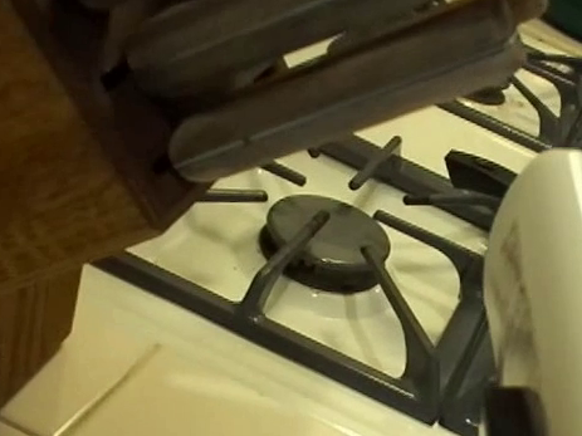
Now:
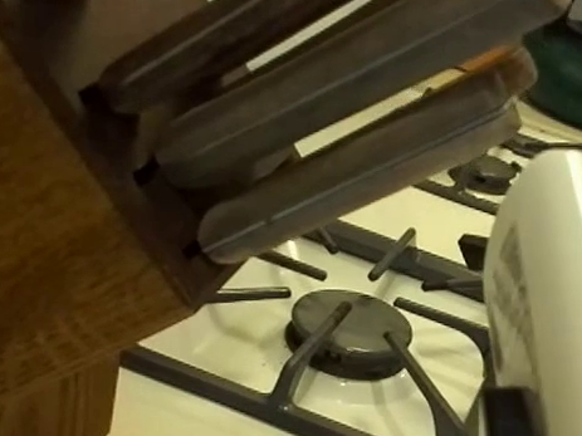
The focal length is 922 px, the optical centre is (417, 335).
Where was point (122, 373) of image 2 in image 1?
[86, 270]
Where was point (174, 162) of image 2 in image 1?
[146, 67]
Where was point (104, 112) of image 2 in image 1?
[71, 6]
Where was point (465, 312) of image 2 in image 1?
[446, 230]
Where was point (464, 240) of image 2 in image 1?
[451, 156]
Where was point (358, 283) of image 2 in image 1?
[338, 190]
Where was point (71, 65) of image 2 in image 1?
out of view
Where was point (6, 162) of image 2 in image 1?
out of view
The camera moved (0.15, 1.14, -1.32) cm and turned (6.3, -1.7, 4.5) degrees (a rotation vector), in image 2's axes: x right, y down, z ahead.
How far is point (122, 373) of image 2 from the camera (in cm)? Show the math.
Match in image 1: (86, 270)
Lens distortion: small
Corrected for the turn = (86, 270) rotated by (-6.3, 1.7, -4.5) degrees = (117, 396)
Disparity in y = 396 − 373 = 23 px
Pixels from centre = 396 − 335 = 61 px
Depth = (focal length × move down − pixels from centre × move ahead) / disparity = (922 × 1.14 − 61 × (-1.32)) / 23 = (1051.08 − (-80.52)) / 23 = 1131.6 / 23 = 49.2 cm
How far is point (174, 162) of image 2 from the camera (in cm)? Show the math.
Match in image 1: (146, 67)
Lens distortion: small
Corrected for the turn = (146, 67) rotated by (-6.3, 1.7, -4.5) degrees = (166, 196)
Disparity in y = 196 − 162 = 34 px
Pixels from centre = 196 − 335 = -139 px
Depth = (focal length × move down − pixels from centre × move ahead) / disparity = (922 × 1.14 − (-139) × (-1.32)) / 34 = (1051.08 − 183.48) / 34 = 867.6 / 34 = 25.5 cm
